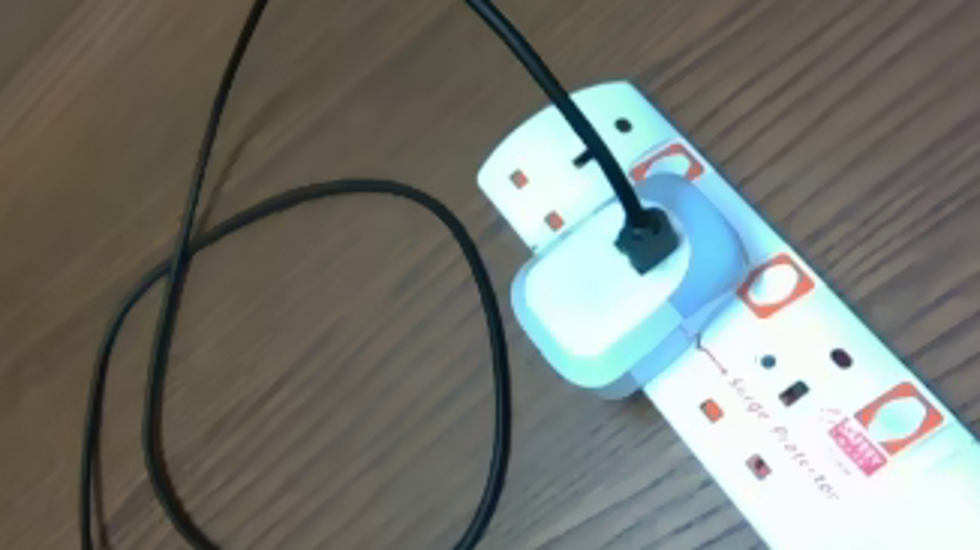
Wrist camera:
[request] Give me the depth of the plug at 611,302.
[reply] 29.8 cm
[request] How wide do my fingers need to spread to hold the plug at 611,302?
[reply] 6.8 cm
